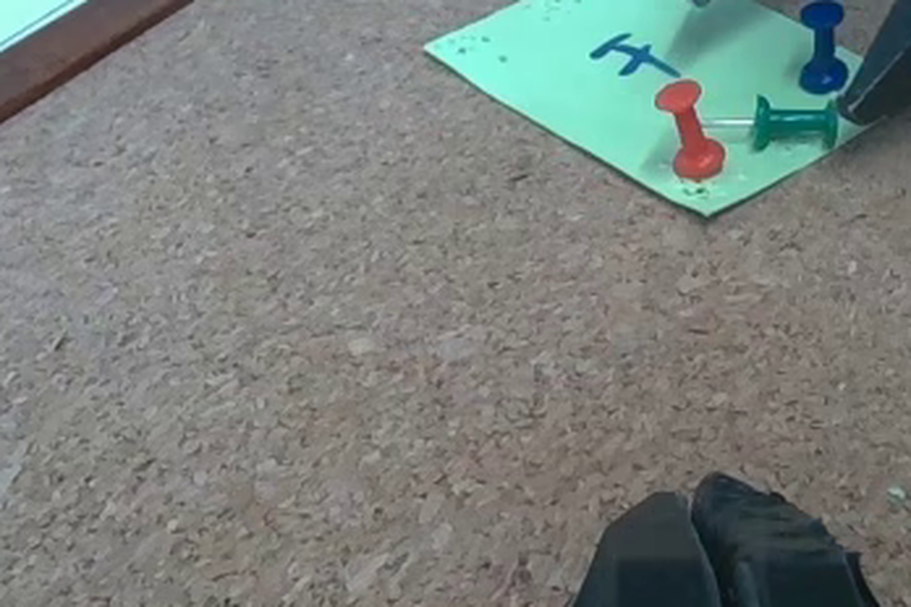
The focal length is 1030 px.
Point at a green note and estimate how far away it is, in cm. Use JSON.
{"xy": [579, 56], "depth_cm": 17.8}
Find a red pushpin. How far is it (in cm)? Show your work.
Position in the image: (697, 160)
Endpoints: (676, 81), (705, 179)
Apparent size = sqrt((705 - 676)^2 + (179 - 81)^2) = 102 px
Real size: about 1.5 cm
Depth = focal length * real size / apparent size = 1030 * 1.5 / 102 = 15.1 cm
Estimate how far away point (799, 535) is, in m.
0.085
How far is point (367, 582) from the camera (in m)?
0.107
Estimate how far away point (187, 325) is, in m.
0.137
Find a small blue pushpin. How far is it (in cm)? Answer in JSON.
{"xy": [825, 74], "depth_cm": 16.4}
